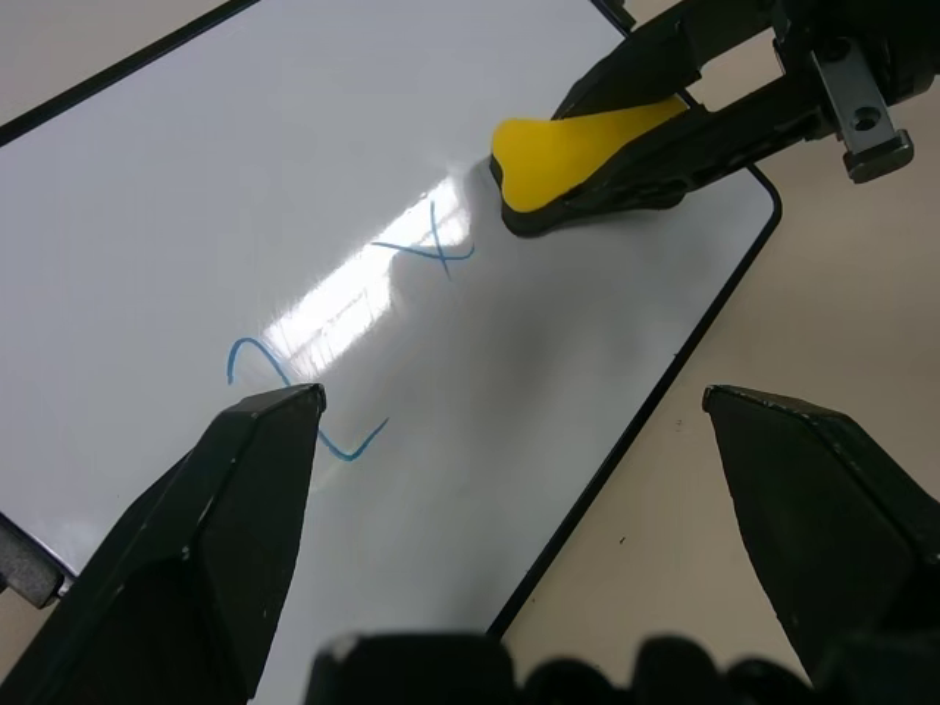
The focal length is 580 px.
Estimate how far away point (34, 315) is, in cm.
15.1
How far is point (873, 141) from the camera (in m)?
0.128
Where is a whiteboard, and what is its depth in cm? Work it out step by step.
Pixel: (266, 213)
Endpoints: (78, 105), (594, 475)
Size in the image = √((594 - 78)² + (475 - 105)²) = 635 px
Actual size ≈ 19.5 cm
Distance from the camera = focal length × actual size / size in the image = 580 × 19.5 / 635 = 17.8 cm
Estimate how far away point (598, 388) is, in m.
0.204
